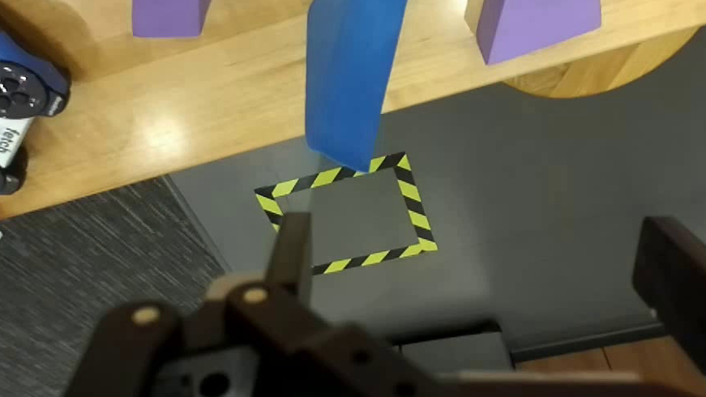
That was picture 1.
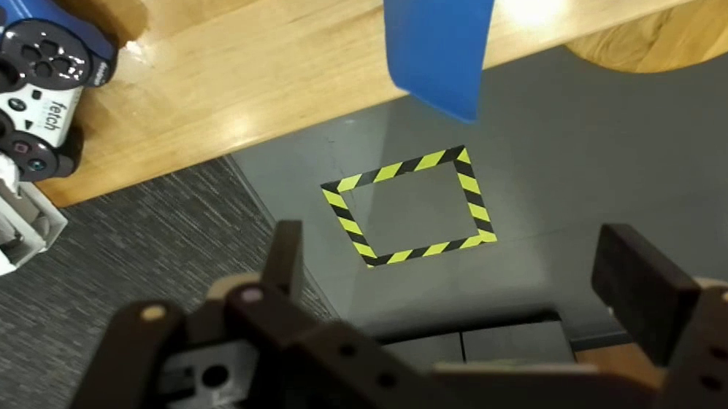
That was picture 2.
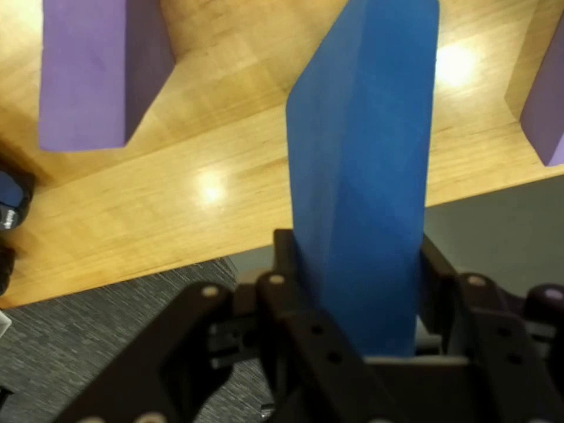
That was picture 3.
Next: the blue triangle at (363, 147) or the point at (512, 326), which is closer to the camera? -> point at (512, 326)
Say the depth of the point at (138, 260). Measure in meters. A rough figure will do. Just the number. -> 0.3
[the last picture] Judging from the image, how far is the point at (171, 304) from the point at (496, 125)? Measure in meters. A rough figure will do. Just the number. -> 0.2
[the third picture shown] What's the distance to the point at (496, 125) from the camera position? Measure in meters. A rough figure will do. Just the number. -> 0.2
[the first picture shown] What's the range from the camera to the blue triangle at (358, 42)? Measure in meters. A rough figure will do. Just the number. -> 0.3
